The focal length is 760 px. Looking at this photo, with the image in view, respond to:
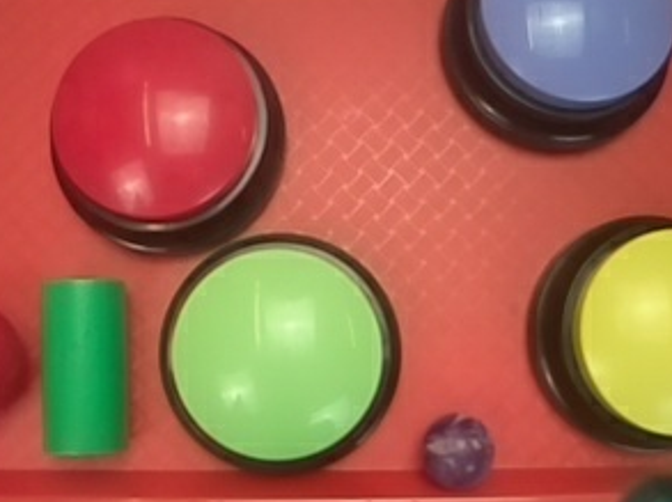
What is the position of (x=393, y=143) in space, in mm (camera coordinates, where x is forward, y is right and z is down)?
(294, 22, -41)

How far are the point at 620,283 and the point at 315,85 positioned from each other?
0.441 feet

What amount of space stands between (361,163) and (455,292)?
0.198 feet

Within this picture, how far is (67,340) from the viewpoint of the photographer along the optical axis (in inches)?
10.02

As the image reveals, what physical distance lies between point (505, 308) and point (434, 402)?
0.045 m

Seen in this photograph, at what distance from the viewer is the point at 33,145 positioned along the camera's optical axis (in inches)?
11.48

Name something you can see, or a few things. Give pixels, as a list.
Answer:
- purple button (572, 14)

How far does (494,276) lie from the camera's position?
287 mm

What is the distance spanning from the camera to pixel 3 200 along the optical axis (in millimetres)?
288

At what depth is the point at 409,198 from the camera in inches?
11.45

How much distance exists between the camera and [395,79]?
0.298m

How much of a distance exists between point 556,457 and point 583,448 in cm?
1.1

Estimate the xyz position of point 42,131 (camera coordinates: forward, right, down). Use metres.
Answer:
(0.293, -0.113, -0.046)

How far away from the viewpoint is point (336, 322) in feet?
0.808

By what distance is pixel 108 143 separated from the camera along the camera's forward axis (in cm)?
25.1
